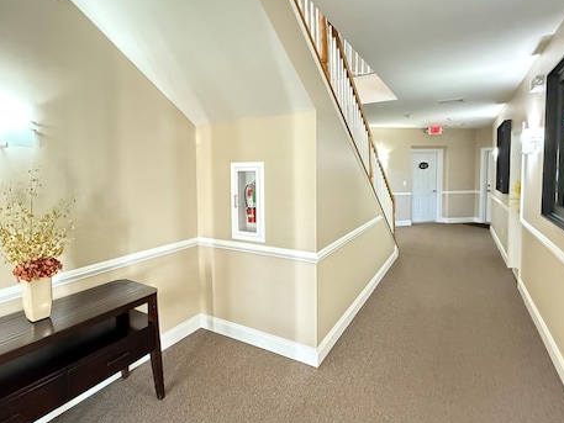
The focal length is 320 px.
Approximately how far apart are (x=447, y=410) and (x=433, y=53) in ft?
9.61

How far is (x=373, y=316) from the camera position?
3.61 meters

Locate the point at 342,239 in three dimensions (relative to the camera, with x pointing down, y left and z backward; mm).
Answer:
(254, -552, -3151)

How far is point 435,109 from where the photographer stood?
587 centimetres

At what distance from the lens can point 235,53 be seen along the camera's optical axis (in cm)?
206

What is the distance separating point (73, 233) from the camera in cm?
207

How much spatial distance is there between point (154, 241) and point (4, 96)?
1.43 metres

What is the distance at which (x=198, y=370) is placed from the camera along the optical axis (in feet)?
8.43

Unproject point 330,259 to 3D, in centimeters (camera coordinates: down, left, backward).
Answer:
(40, -40, -289)

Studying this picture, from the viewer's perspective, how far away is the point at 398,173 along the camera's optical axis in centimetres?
868

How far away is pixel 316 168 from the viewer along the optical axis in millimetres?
2505

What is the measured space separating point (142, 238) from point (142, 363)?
101 centimetres

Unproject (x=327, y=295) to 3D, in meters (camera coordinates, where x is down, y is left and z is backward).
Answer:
(0.70, -0.37, -2.87)

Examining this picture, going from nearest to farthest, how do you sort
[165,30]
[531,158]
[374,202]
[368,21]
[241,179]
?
[165,30]
[368,21]
[241,179]
[531,158]
[374,202]

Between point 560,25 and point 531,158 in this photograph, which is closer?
point 560,25

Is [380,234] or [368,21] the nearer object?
[368,21]

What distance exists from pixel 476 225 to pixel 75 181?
364 inches

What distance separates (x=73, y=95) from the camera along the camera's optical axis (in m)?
2.00

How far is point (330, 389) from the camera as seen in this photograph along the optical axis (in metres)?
2.43

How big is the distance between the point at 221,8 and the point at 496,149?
6533mm

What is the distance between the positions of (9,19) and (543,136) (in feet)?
13.5

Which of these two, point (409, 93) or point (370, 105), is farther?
point (370, 105)

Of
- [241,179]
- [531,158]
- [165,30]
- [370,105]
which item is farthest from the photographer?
[370,105]
